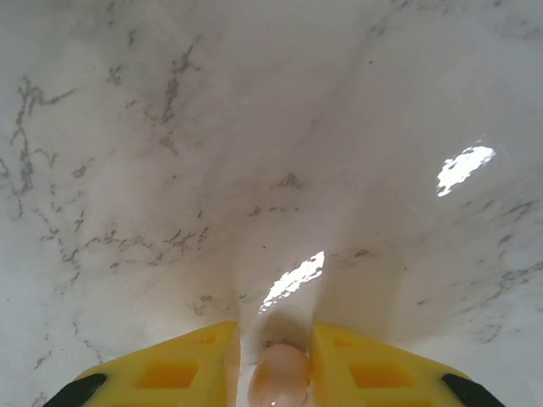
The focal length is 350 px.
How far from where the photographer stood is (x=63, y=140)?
0.242 feet

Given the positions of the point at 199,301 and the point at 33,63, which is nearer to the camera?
the point at 33,63

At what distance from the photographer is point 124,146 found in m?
0.072

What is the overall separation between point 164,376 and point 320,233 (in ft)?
0.144

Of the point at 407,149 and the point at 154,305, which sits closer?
the point at 407,149

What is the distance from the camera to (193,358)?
7.0cm

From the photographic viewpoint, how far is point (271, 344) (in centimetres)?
9.6

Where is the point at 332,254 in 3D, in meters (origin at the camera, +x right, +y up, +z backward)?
(0.014, -0.012, -0.078)

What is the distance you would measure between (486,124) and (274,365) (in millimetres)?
73

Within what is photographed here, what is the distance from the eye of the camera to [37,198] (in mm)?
82

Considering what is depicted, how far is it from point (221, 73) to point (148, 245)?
0.147 ft

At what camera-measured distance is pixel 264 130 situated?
67 mm

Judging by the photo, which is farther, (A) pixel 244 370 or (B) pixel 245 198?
(A) pixel 244 370

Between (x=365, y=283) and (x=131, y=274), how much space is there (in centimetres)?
5.9

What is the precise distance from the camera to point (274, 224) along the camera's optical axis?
0.076m

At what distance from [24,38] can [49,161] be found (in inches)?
0.97

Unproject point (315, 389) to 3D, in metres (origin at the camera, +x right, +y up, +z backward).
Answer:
(0.011, -0.045, -0.083)

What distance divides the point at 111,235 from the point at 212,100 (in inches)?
1.70

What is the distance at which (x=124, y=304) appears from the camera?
9.6cm

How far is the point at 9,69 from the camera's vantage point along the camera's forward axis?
2.67 inches

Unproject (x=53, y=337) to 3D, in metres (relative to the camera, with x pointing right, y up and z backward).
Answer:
(-0.068, -0.042, -0.107)
